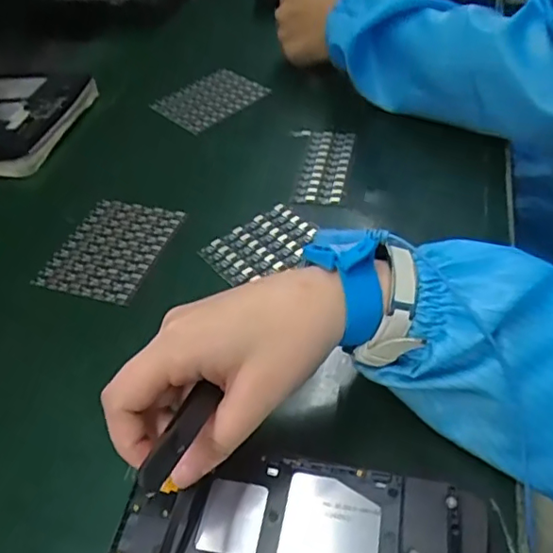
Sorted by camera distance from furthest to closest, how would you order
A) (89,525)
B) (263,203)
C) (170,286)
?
(263,203) > (170,286) > (89,525)

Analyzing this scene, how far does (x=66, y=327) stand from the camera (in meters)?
0.370

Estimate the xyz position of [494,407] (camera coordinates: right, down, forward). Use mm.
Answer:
(100, 60, 257)

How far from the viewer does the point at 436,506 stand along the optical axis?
246 millimetres

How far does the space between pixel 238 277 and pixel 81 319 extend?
0.108 meters

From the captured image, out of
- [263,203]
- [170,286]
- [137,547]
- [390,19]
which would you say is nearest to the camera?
[137,547]

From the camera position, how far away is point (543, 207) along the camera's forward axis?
631 mm

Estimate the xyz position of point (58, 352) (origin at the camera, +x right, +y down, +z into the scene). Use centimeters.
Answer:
(-13.9, 4.8, 35.7)

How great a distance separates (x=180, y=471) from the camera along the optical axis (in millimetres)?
234

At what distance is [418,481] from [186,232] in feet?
0.825

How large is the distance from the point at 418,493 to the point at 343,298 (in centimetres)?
9.3

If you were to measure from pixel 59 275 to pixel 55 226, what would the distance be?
0.204 feet

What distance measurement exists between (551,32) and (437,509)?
32.0 cm

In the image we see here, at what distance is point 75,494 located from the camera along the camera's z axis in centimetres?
29.5

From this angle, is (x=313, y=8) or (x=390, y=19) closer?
(x=390, y=19)

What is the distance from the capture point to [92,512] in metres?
0.287

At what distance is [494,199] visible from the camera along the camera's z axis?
0.427m

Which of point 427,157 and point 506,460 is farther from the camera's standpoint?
point 427,157

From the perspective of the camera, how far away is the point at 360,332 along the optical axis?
0.847ft

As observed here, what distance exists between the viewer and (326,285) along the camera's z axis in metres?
0.245

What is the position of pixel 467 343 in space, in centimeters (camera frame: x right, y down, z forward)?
(8.4, 2.9, 24.6)

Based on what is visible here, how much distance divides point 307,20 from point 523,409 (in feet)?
1.306
